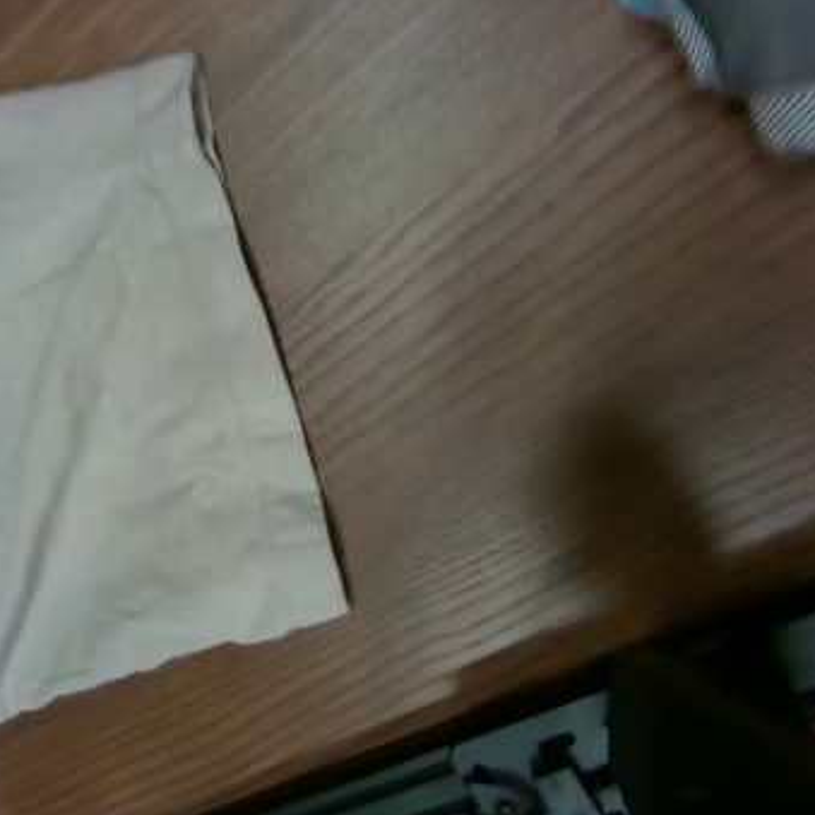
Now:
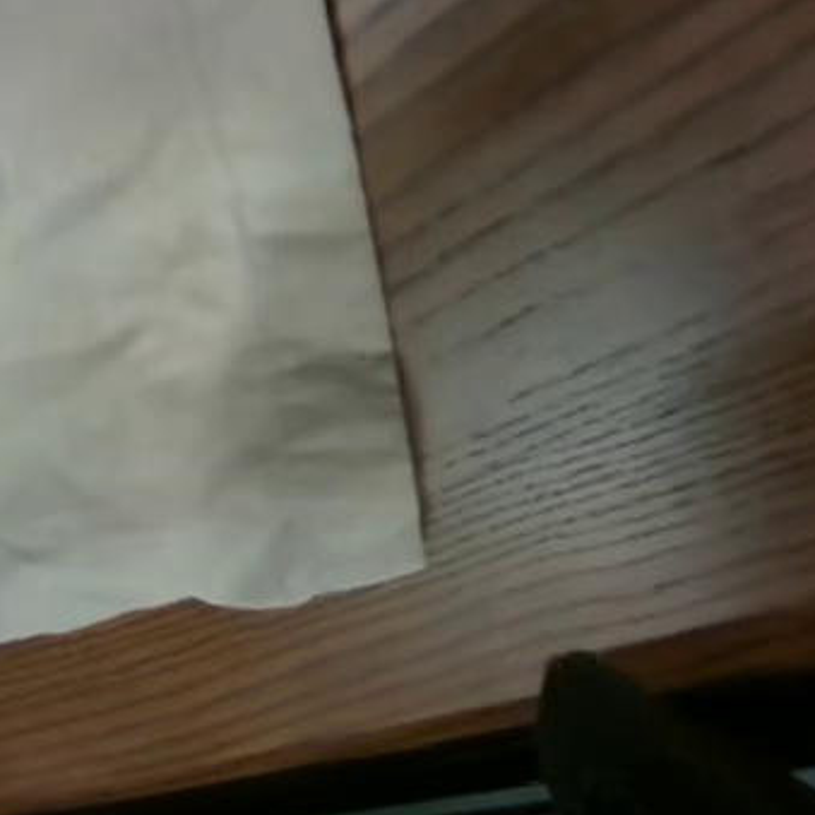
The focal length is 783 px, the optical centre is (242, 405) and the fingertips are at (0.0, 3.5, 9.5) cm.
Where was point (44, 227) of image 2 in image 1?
[148, 434]
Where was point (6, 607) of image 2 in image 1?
[116, 649]
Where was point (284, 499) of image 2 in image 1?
[270, 570]
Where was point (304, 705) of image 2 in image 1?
[295, 725]
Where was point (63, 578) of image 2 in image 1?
[151, 626]
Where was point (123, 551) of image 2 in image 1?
[185, 606]
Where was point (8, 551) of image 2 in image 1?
[119, 614]
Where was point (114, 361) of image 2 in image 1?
[181, 500]
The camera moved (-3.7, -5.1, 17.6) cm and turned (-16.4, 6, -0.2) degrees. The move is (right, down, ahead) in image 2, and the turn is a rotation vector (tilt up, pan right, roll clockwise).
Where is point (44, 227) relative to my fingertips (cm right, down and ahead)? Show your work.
Same point in image 1: (148, 434)
Lens distortion: small, but the shift is too small to rely on once the turn is undone
Estimated depth ≈ 18.6 cm
Right of the camera = (x − centre x) × depth ÷ focal length = (44 − 242) × 18.6 ÷ 783 = -4.7 cm
Down from the camera = (y − centre y) × depth ÷ focal length = (227 − 405) × 18.6 ÷ 783 = -4.2 cm
From the fingertips = (right, down, depth) − fingertips = (-4.7, -4.2, 18.6) − (0.0, 3.5, 9.5) = (-4.7, -7.7, 9.1) cm
If I closed now, would that point be between the fingertips? no
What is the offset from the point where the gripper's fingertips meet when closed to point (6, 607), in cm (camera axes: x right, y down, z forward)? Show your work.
Same point in image 1: (116, 649)
Lens distortion: small
Without the rotation = (116, 649) rotated by (16.4, -6, 0.2) degrees = (37, 419)
Disparity in y = 419 − 607 = -188 px
Pixels from centre = 419 − 405 = 14 px
Depth = (focal length × move down − pixels from centre × move ahead) ÷ disparity = (783 × (-5.1) − 14 × 17.6) ÷ (-188) = (-3993.3 − 246.4) ÷ (-188) = -4239.7 ÷ (-188) = 22.6 cm
Right of the camera = (x − centre x) × depth ÷ focal length = (6 − 242) × 22.6 ÷ 783 = -6.8 cm
Down from the camera = (y − centre y) × depth ÷ focal length = (607 − 405) × 22.6 ÷ 783 = 5.8 cm
From the fingertips = (right, down, depth) − fingertips = (-6.8, 5.8, 22.6) − (0.0, 3.5, 9.5) = (-6.8, 2.3, 13.1) cm
If I closed now, would that point be between the fingertips? no
